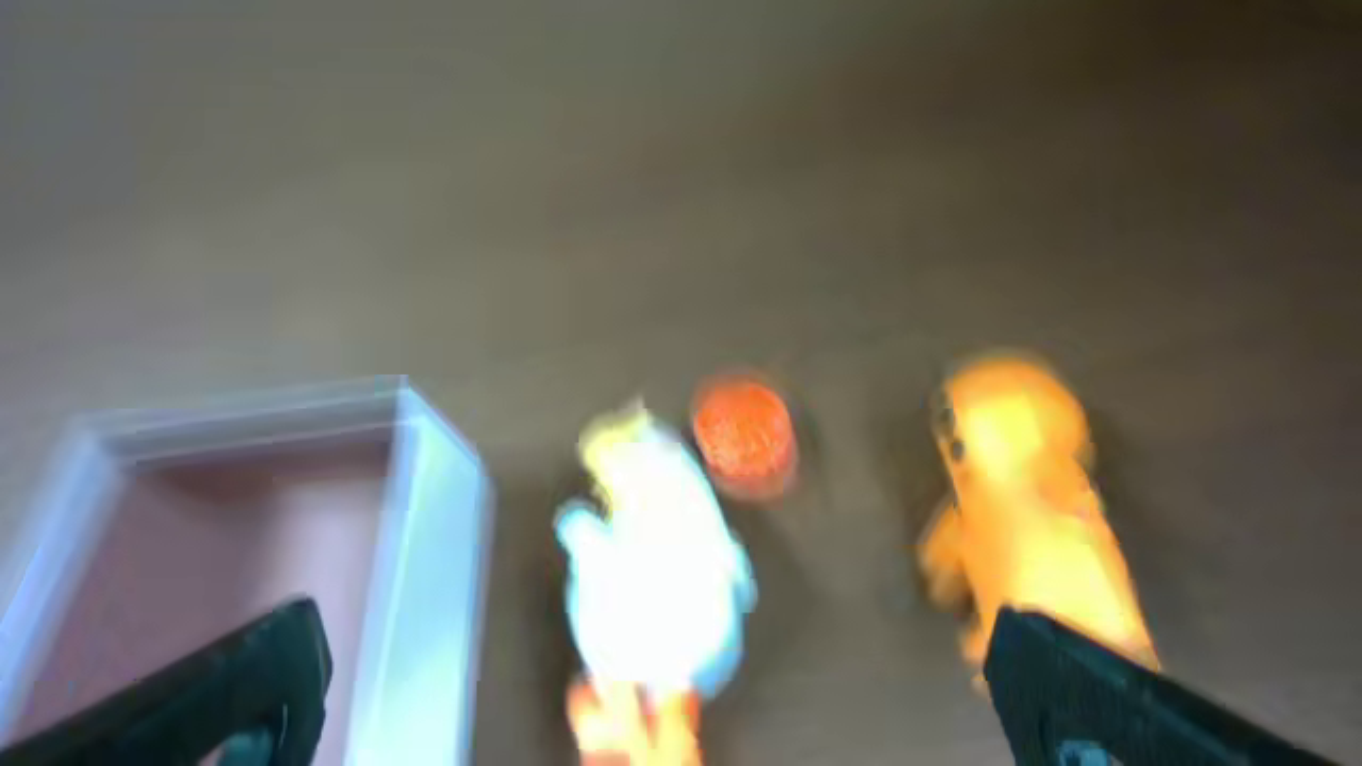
required jaw opening for the disc near x=743, y=430: 51 millimetres
farther object (the duck near x=656, y=564 | the disc near x=743, y=430): the disc
